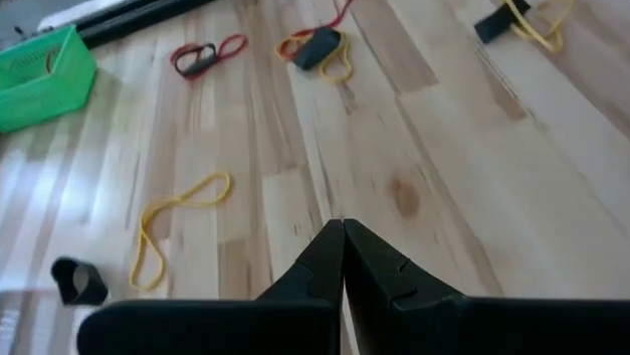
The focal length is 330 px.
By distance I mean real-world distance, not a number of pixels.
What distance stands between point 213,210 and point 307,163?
9.1cm

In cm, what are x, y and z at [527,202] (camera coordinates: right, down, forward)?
(14.3, 1.7, 21.7)

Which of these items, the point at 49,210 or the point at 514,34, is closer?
the point at 514,34

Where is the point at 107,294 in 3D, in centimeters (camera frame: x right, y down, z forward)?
(-17.0, 9.5, 26.3)

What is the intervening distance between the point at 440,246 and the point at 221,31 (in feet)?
1.26

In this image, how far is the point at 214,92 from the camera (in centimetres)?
36.9

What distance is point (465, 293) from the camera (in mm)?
198

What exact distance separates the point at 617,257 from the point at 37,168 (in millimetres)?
541

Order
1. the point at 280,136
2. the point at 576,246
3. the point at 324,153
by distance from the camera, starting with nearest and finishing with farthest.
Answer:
the point at 576,246
the point at 324,153
the point at 280,136

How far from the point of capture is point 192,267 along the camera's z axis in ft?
0.85

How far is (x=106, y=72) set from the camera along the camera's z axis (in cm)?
45.7

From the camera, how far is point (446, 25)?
0.33 meters

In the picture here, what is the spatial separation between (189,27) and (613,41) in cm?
47.9

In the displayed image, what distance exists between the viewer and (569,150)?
22.8cm

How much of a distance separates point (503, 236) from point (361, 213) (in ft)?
0.31

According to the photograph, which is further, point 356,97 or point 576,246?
point 356,97

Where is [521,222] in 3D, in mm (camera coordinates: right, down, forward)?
(136, 30, 211)

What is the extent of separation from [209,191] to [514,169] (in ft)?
0.81

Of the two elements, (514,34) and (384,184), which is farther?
(514,34)

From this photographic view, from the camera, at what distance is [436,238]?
22.0 cm

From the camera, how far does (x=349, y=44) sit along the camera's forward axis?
0.35 metres

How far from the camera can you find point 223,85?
37.0 centimetres

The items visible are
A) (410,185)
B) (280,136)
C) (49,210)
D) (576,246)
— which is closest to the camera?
(576,246)
